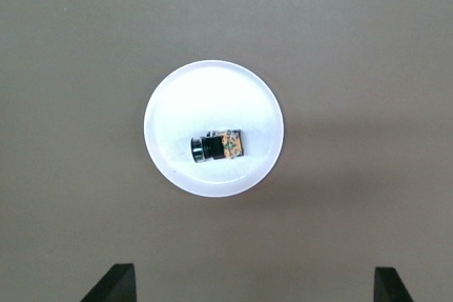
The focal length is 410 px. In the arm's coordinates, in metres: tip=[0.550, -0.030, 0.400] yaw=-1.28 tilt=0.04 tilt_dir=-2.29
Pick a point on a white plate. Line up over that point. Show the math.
White plate: pixel (206, 96)
Where the gripper would land: (268, 130)
Error right in the picture ≈ -0.082 m
Error up in the picture ≈ 0.046 m
Picture right, in the arm's axes = (cos(yaw), sin(yaw)) = (cos(-1.28), sin(-1.28)) = (0.287, -0.958)
Picture up, in the arm's axes = (-sin(yaw), cos(yaw)) = (0.958, 0.287)
Move = error right × picture right + error up × picture up = -0.082 × (0.287, -0.958) + 0.046 × (0.958, 0.287) = (0.021, 0.092) m
New position = tip + move = (0.550, -0.030) + (0.021, 0.092) = (0.571, 0.062) m
Distance to move = √(0.021² + 0.092²) = 0.094 m
Lined up before moving (within 0.02 m)? 0.094 ≥ 0.02, so no
